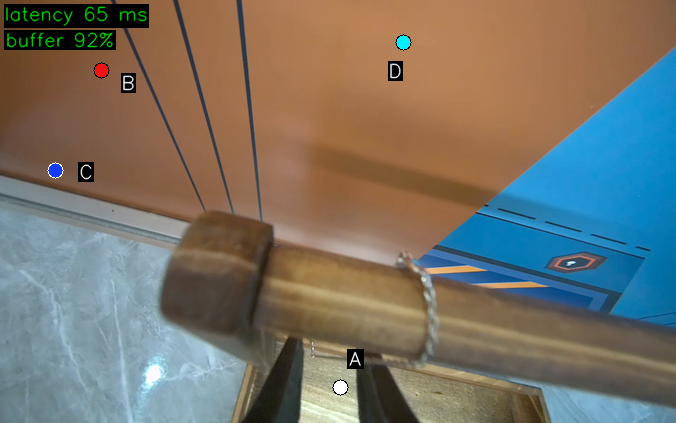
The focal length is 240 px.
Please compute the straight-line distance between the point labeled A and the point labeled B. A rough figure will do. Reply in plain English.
My estimate is 0.32 metres.
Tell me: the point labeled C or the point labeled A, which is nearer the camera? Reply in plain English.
The point labeled A is the nearer one.
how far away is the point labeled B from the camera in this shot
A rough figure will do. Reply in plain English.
0.16 metres from the camera.
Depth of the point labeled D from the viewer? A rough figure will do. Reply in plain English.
Somewhere near 0.12 metres.
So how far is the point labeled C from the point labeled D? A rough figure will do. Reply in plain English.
That's roughly 0.40 metres.
